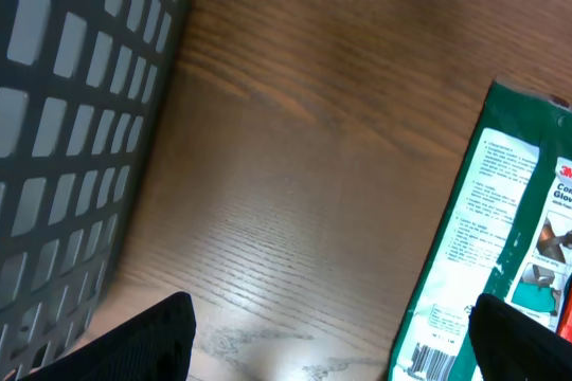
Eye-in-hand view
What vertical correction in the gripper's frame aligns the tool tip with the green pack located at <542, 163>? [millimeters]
Down: 35mm.
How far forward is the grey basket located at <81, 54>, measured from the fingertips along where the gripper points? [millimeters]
93mm.
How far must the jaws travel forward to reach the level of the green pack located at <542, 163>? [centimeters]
20.1cm.
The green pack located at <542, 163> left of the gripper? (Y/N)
N.
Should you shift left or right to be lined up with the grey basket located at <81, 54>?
Left.
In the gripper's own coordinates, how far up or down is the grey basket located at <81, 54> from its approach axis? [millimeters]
Up: 60mm.
